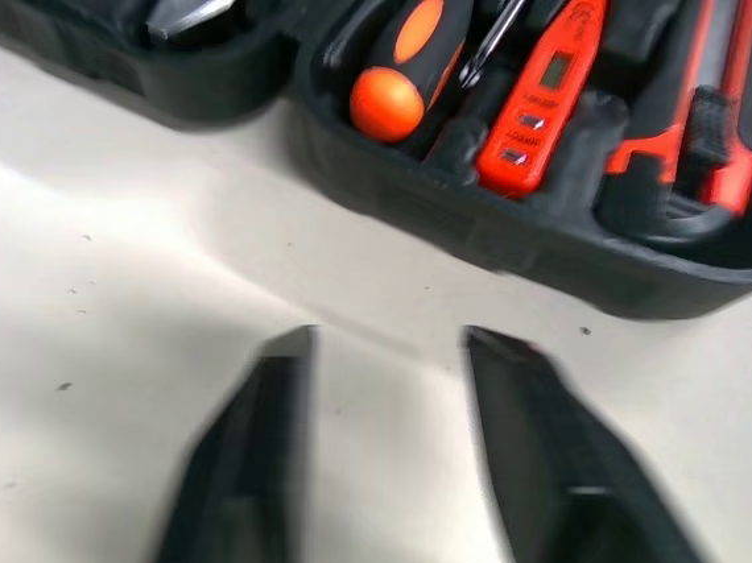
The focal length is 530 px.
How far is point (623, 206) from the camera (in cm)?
13.2
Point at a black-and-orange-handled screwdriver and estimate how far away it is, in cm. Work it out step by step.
Pixel: (412, 59)
Endpoints: (375, 46), (447, 82)
Span in pixels = √((447 − 375)² + (82 − 46)²) = 80 px
Physical span ≈ 2.3 cm
Depth = focal length × physical span / span in pixels = 530 × 2.3 / 80 = 15.2 cm
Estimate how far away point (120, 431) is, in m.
0.119
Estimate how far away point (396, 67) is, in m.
0.140
